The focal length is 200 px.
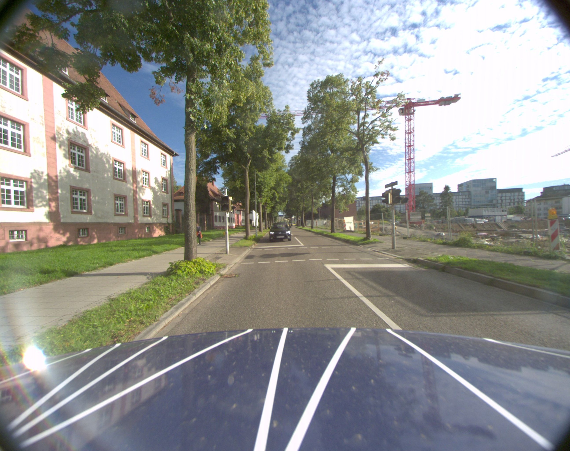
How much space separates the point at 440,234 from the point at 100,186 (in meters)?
52.8

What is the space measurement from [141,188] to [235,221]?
4587 cm

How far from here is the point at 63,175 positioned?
13838mm

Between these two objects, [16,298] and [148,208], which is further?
[148,208]

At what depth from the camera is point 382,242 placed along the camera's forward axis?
13135mm

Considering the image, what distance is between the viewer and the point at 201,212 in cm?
4152

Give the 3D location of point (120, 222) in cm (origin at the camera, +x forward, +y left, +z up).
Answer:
(1870, 1552, 49)

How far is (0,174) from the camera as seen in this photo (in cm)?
1072

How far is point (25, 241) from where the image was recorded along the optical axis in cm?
1176

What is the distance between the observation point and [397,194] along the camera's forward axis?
9.90 metres

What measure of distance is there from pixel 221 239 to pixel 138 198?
1034cm

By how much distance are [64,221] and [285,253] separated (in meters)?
15.7

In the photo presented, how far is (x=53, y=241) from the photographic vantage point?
43.1 ft

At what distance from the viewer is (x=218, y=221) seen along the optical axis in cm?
4883

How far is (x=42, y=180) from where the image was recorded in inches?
497

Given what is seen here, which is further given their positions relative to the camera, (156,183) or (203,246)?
(156,183)

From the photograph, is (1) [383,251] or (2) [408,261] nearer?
(2) [408,261]

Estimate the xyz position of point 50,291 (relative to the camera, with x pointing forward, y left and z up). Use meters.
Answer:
(5.03, 5.94, -1.58)

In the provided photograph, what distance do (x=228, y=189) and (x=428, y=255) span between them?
949 inches

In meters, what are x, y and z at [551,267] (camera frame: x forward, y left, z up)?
(6.02, -7.99, -1.18)

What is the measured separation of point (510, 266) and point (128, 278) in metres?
11.8

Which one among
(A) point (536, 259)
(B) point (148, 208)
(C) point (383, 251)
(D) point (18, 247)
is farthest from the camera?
(B) point (148, 208)

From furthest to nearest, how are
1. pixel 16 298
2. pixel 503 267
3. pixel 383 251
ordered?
pixel 383 251, pixel 503 267, pixel 16 298
